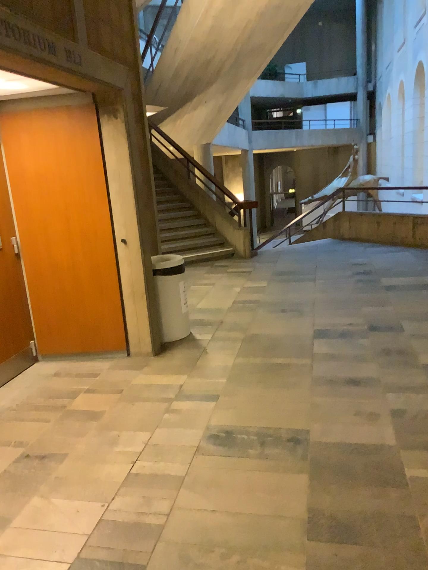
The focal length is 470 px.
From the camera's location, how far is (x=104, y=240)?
149 inches

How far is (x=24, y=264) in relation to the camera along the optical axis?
12.6ft

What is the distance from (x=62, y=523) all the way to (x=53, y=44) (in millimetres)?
2452

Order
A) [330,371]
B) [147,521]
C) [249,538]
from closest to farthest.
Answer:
[249,538] → [147,521] → [330,371]

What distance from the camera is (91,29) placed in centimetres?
373

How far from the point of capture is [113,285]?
152 inches

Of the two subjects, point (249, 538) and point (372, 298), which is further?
point (372, 298)

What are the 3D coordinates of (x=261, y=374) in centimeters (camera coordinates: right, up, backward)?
(35, -69, -342)

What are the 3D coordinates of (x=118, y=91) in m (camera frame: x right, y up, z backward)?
(-0.68, 1.34, -3.38)

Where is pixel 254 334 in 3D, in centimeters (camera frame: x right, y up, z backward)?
(37, -49, -423)

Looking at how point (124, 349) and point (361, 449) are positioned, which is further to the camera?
point (124, 349)

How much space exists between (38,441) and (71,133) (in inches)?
87.4

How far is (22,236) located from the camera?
3.80m

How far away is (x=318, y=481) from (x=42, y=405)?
193 cm

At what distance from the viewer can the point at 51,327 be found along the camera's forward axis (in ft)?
13.1

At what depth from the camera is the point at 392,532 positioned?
6.22 ft

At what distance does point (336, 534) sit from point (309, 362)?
1.69 metres

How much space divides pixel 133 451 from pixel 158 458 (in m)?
0.16

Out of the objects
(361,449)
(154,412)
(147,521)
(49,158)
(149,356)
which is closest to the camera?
(147,521)

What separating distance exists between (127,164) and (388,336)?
2508 millimetres

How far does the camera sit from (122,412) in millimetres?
3041

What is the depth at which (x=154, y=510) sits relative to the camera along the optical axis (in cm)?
213

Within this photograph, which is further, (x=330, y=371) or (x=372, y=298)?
(x=372, y=298)
